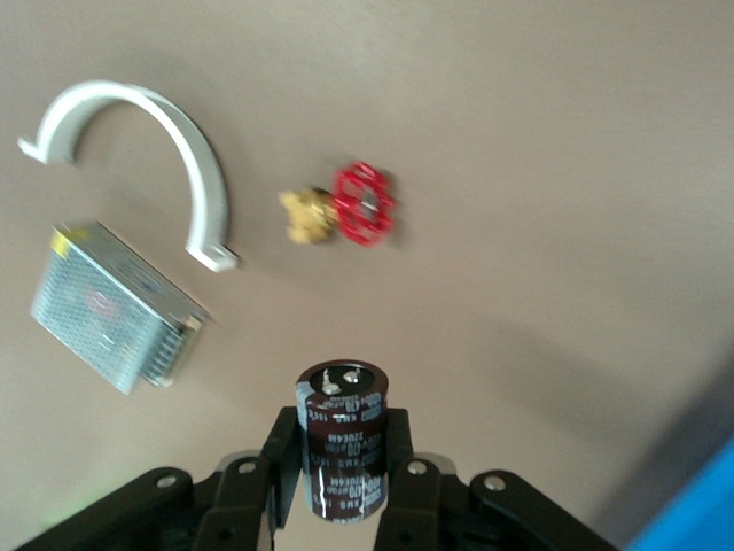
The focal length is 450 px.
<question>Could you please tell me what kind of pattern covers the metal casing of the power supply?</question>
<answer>A grid of small perforated holes</answer>
<question>Which one is deeper in the image, pixel (93, 129) or the red valve at (361, 204)?</question>
<answer>Pixel (93, 129)</answer>
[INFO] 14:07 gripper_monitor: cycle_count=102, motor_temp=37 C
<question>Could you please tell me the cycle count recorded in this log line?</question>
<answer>The recorded cycle count is 102.</answer>
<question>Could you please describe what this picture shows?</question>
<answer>A black gripper holds a dark brown capacitor above a plain beige surface, on which lie a curved white piece, a metal power supply and a brass valve with a red handwheel.</answer>
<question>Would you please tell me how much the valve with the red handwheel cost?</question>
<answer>I'm afraid I can't tell its price from the photo.</answer>
<question>Estimate the distance between the camera and the dark capacitor at (343, 437).</question>
<answer>About 5 inches</answer>
<question>what is distance of pixel (403, 54) to the camera</question>
<answer>About 11 inches</answer>
